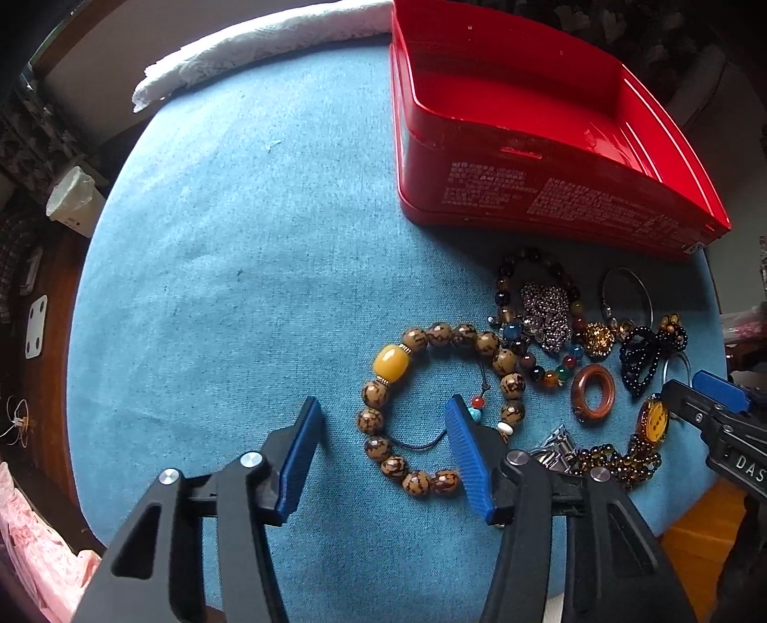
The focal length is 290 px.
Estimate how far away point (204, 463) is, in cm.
11.4
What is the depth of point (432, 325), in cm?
12.7
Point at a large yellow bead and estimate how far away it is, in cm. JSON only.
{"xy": [392, 360], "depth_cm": 11.9}
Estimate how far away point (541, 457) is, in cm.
10.8
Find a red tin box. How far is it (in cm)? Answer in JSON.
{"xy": [574, 165], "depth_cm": 8.8}
